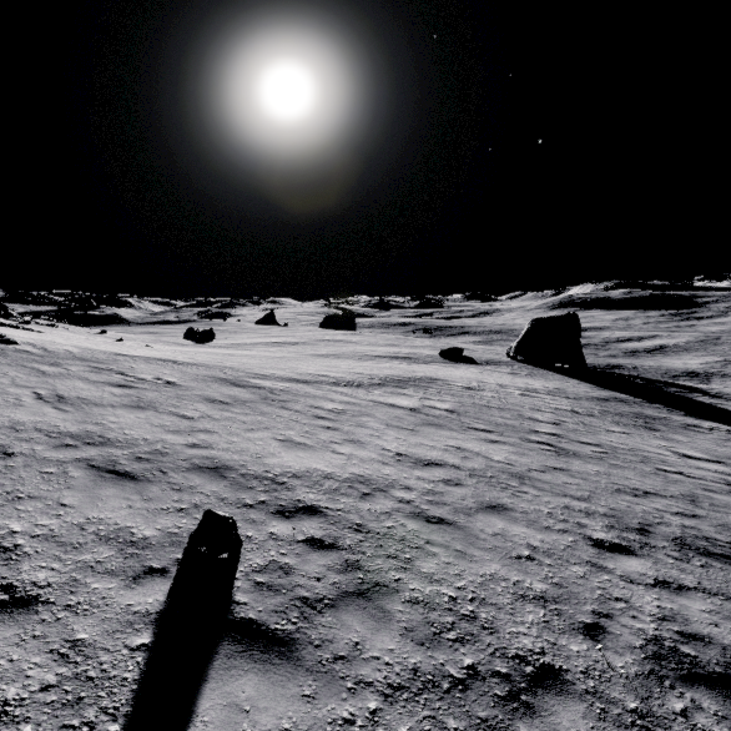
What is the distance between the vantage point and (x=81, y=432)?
329 inches

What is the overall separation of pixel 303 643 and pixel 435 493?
189 inches

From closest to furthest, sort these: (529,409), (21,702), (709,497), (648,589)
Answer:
(21,702) < (648,589) < (709,497) < (529,409)

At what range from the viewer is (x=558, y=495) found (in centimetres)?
972

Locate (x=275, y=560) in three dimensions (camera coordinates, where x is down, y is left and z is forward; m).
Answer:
(2.84, 1.32, 5.79)

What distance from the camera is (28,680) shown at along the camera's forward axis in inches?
138

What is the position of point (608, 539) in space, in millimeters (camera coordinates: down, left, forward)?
(3455, -4788, 8027)

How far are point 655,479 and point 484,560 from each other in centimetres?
860

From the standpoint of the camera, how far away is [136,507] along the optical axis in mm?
6283

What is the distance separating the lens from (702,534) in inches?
352

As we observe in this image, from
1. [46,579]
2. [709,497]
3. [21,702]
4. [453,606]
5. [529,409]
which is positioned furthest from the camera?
[529,409]

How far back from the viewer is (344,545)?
6398 millimetres

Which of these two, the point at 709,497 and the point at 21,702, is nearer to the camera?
the point at 21,702

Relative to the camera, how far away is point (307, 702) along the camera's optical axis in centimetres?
386

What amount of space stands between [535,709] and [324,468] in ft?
18.4

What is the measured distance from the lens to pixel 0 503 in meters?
5.62

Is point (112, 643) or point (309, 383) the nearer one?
point (112, 643)

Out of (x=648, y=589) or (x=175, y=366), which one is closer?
(x=648, y=589)

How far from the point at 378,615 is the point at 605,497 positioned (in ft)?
25.2

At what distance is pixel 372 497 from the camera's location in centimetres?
811

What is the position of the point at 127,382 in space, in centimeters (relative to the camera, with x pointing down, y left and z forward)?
(58, 778, 1288)

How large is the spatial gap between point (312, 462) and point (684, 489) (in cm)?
1066

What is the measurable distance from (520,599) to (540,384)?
27.8 metres
